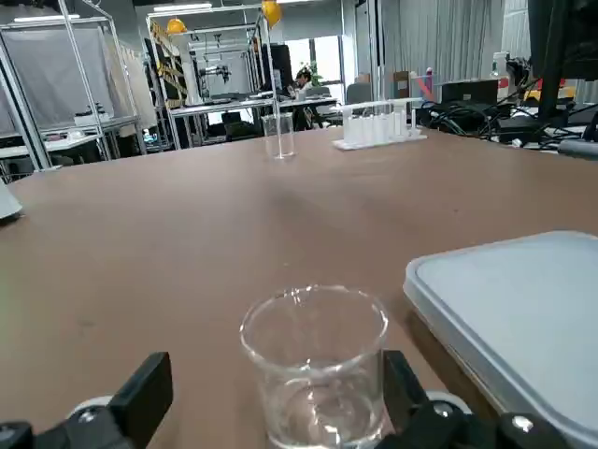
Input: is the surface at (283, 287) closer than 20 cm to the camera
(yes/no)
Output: No
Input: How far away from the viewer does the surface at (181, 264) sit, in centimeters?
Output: Approximately 37.6 cm
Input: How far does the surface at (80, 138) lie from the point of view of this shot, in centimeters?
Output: Approximately 247.4 cm
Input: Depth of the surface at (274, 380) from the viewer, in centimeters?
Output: Approximately 14.2 cm
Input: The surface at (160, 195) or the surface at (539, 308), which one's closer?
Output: The surface at (539, 308)
